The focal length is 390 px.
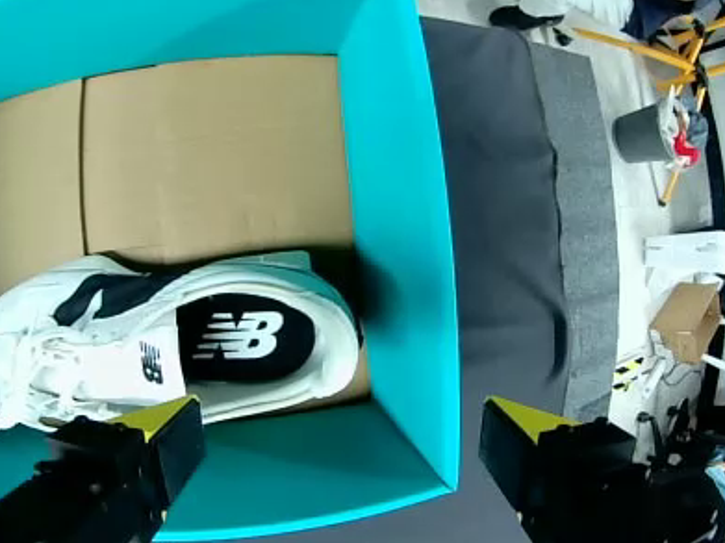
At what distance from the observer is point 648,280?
1.466m

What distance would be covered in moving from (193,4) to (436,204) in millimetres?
185

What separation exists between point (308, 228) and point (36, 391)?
0.732ft

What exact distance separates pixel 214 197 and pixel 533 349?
1.058 ft

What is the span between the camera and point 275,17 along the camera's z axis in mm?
211

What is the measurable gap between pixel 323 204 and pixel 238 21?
148mm

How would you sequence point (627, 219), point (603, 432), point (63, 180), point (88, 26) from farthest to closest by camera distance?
point (627, 219) > point (63, 180) > point (88, 26) > point (603, 432)

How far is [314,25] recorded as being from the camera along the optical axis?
0.749 ft

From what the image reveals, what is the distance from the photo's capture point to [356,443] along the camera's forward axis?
0.776 feet

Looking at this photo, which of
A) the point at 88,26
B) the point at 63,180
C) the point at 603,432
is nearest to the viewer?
the point at 603,432

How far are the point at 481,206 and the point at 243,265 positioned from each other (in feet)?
0.725

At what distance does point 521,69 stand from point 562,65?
0.241ft

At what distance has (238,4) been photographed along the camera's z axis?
0.187m

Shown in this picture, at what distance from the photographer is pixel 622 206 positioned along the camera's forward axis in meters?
1.384

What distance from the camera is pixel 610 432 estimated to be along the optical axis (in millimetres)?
67

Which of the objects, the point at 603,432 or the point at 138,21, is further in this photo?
the point at 138,21

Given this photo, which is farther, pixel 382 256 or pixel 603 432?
pixel 382 256

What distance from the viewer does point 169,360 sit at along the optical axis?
0.577 feet

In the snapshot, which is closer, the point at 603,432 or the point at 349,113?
the point at 603,432

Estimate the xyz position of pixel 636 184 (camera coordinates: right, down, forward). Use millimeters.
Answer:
(1243, -381, 1409)

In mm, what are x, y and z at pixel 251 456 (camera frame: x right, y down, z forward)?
(-71, 120, 224)

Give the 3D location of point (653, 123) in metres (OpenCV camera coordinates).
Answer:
(1.150, -0.566, 1.129)

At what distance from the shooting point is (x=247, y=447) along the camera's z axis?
0.780ft
